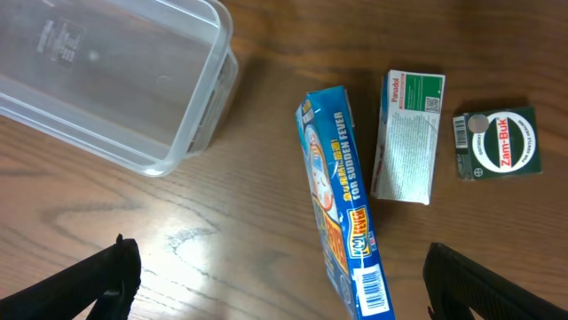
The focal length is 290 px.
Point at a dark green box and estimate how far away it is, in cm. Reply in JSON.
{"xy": [498, 152], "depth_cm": 26.0}
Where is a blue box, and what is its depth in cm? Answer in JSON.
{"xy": [353, 266], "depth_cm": 19.2}
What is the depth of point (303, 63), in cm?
29.2
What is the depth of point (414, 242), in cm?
29.2
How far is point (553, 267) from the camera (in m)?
0.286
